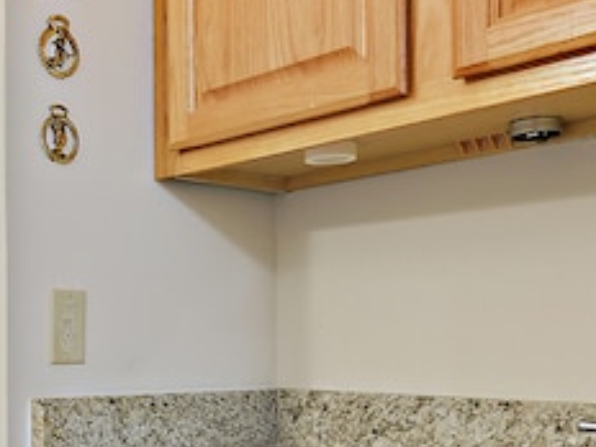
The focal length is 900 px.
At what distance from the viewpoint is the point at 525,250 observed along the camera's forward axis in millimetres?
1513

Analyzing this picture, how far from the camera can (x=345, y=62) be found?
1.35 m

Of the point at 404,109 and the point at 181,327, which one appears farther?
the point at 181,327

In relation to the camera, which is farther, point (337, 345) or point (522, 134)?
point (337, 345)

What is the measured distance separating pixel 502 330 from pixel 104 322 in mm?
642

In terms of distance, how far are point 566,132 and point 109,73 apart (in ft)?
2.36

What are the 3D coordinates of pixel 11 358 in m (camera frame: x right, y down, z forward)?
(-0.44, 0.20, 1.32)

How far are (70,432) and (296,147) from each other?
0.57 meters

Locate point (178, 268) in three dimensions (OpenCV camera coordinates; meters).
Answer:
(-0.21, 0.08, 1.60)

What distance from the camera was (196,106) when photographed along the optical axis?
1526 mm

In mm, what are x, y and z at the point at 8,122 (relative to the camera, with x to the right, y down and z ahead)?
(-448, -159, 1375)

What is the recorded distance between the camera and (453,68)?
4.09ft

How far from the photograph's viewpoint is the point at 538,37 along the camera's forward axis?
117cm

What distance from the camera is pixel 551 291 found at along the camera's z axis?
1481mm

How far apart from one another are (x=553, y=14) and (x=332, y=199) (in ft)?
2.17

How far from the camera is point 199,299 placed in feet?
5.38

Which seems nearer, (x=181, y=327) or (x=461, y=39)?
(x=461, y=39)

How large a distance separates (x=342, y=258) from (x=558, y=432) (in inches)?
19.7

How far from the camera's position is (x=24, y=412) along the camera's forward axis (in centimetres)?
133

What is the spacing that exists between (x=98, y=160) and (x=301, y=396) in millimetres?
595

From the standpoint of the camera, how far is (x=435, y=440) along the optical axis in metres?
1.54
